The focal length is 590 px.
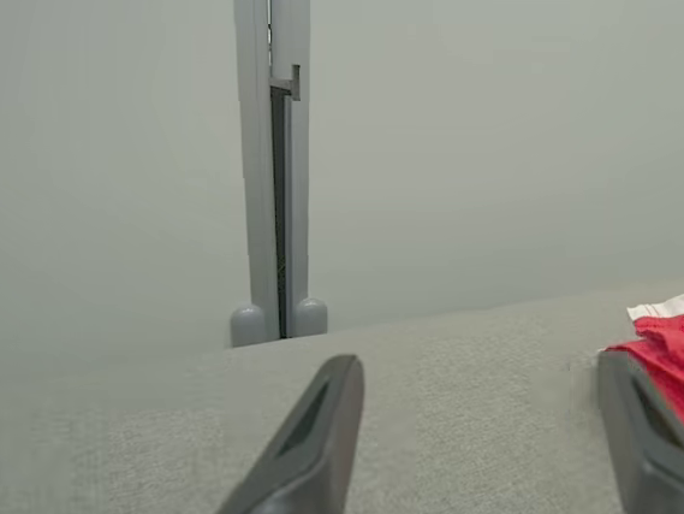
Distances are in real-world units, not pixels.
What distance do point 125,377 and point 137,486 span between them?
11.1 cm

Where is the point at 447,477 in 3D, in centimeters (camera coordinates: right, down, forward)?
(4.8, 10.3, 26.7)

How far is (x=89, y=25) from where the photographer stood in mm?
581

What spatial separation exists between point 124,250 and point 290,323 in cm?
19.6

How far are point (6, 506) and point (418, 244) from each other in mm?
562

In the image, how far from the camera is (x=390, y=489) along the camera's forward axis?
26.2 centimetres

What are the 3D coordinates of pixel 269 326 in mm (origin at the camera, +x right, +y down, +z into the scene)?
(-83, 85, 746)

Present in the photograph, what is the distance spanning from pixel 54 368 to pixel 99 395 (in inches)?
14.03

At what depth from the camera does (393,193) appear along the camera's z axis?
73.0 cm

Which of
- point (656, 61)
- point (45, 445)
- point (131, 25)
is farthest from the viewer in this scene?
point (656, 61)

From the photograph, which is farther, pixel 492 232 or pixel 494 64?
pixel 492 232

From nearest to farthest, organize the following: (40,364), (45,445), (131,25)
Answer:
(45,445), (131,25), (40,364)

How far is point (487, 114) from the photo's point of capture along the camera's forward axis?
72.4cm

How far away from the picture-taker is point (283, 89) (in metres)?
0.661

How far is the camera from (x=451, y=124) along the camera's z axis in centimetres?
71.7

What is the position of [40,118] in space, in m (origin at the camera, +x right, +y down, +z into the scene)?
(-0.251, -0.115, 0.594)

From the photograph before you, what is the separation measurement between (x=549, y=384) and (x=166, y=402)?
0.219 meters

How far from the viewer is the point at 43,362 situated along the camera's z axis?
670 millimetres

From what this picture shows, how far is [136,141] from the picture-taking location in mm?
625

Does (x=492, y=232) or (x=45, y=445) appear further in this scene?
(x=492, y=232)

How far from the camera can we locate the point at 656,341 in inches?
11.23

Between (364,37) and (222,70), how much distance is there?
0.145m

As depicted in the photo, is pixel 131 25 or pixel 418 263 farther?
pixel 418 263
